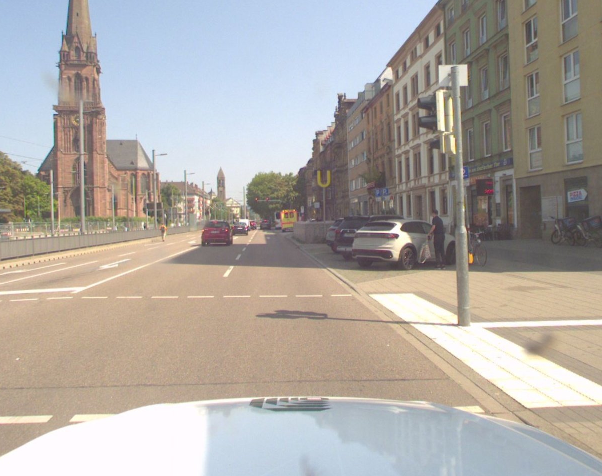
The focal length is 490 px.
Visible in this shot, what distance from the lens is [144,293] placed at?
32.2 ft

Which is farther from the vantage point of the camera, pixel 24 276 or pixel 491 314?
pixel 24 276

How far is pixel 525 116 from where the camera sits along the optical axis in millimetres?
25293

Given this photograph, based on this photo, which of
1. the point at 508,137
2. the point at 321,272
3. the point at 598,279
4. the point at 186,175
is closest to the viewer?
the point at 598,279

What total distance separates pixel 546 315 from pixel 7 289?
1135 centimetres

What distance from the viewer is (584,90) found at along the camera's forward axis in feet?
67.8

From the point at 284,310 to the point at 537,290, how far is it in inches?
219

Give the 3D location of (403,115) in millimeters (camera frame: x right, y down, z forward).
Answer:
(9643, -11507, 46151)

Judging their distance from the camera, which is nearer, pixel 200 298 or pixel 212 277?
pixel 200 298

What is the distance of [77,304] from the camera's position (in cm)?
867

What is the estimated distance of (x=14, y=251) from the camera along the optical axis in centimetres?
2061

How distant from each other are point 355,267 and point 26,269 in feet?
39.3

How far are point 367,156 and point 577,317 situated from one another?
56.0m

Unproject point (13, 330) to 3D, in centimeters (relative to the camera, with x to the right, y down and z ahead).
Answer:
(-393, 125, 655)

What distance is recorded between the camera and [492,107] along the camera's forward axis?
29.0 meters

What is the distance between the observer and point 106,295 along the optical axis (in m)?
9.47

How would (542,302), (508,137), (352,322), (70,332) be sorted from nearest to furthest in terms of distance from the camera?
(70,332) → (352,322) → (542,302) → (508,137)

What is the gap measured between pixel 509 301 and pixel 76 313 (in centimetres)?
739

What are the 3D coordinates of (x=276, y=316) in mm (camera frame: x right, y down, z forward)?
(-406, 1205, 7672)

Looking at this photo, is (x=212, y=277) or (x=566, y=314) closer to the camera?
(x=566, y=314)

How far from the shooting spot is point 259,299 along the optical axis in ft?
30.5

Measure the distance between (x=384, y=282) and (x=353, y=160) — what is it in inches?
2513

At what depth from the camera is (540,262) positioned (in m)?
15.4
